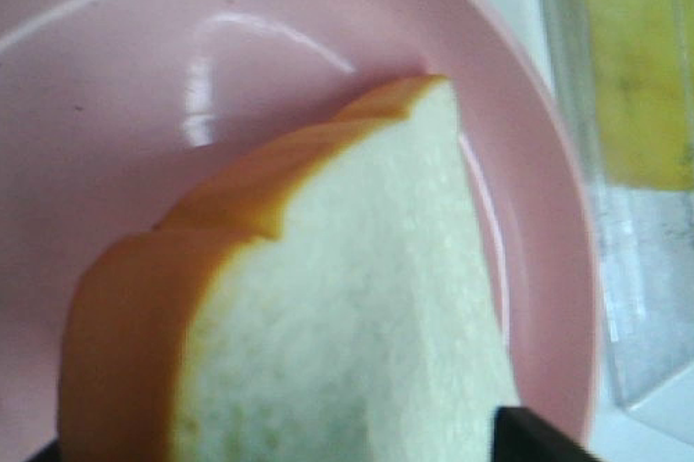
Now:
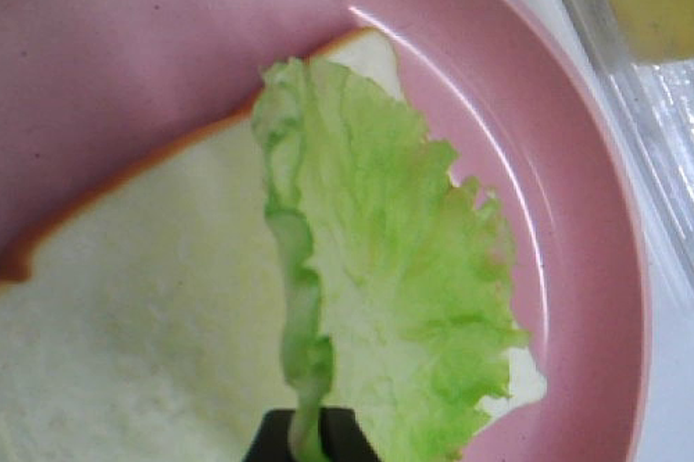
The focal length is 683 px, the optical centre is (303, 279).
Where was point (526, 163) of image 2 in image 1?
[514, 242]
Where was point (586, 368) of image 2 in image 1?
hidden
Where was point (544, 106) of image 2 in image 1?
[544, 196]
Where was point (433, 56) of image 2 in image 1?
[462, 127]
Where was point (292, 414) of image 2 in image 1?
on the gripper
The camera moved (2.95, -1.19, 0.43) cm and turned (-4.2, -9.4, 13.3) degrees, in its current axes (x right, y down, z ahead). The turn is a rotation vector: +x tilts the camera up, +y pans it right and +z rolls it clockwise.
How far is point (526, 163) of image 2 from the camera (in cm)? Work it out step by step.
Match in image 1: (514, 242)
Lens distortion: small
With the camera's turn undone = (514, 242) rotated by (4.2, 9.4, -13.3) degrees = (625, 123)
Shift in x = 625 - 526 = 99 px
Pixels from centre = 625 - 303 = 322 px
Depth = (focal length * move right - pixels from centre * move ahead) / shift = (683 * 2.95 - 322 * 0.43) / 99 = (2014.85 - 138.46) / 99 = 1876.39 / 99 = 19.0 cm
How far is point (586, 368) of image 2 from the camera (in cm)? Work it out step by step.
Match in image 1: hidden, so can't triangulate
Depth ~ 20.1 cm
